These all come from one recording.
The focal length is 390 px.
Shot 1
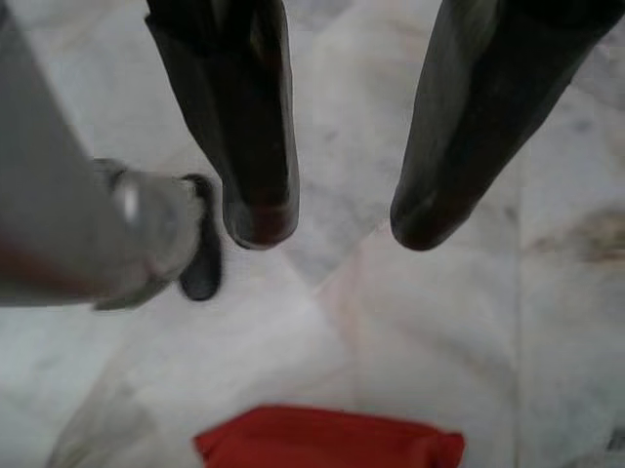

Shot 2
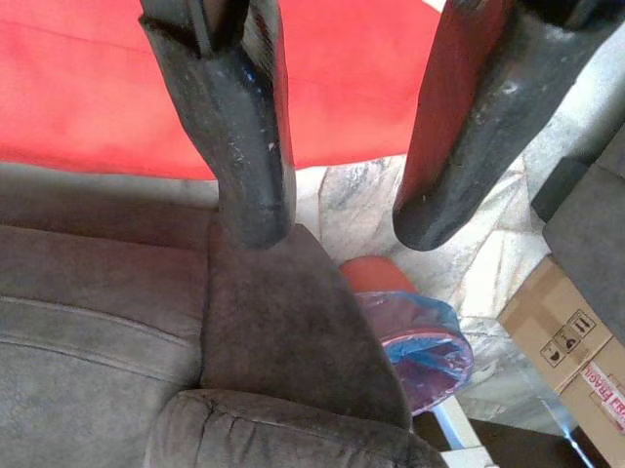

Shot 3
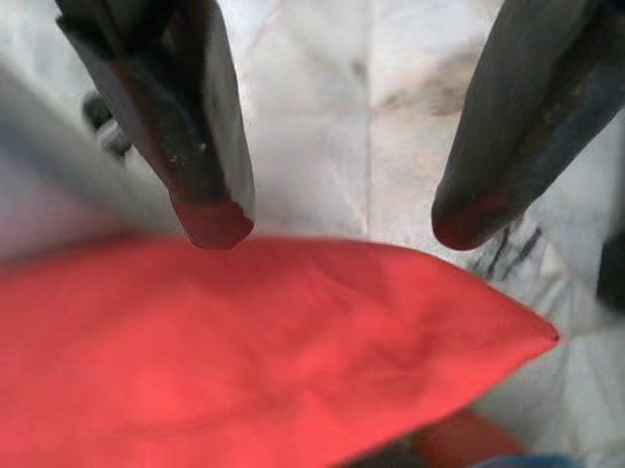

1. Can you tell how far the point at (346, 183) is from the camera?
Approximately 63.0 centimeters.
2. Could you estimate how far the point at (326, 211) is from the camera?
Approximately 63.2 centimeters.
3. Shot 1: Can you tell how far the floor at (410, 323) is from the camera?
Approximately 61.7 centimeters.
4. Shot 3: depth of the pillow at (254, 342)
Approximately 14.6 centimeters.
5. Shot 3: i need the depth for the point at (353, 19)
Approximately 58.9 centimeters.
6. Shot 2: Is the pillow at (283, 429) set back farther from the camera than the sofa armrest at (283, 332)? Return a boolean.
False
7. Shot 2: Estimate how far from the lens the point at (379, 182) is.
Approximately 77.9 centimeters.
